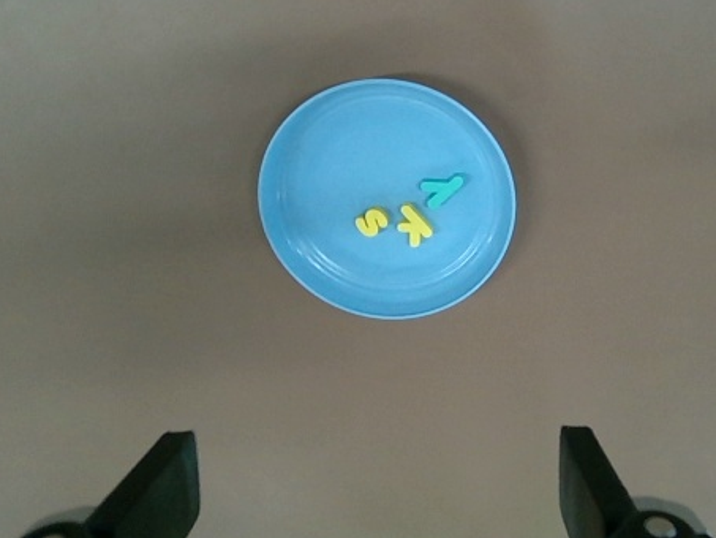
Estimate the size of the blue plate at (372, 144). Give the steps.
Real size ≈ 19.6 cm
Edge pixels: (260, 199), (514, 199)
Size in the image = 514 - 260 = 254 px
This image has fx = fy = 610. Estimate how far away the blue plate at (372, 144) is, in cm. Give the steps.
Distance = focal length × real size / size in the image = 610 × 19.6 / 254 = 47.1 cm
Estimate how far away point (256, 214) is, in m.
0.505
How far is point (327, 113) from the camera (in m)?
0.458
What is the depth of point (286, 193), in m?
0.482
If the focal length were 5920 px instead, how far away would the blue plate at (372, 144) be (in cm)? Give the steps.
Distance = focal length × real size / size in the image = 5920 × 19.6 / 254 = 456.8 cm
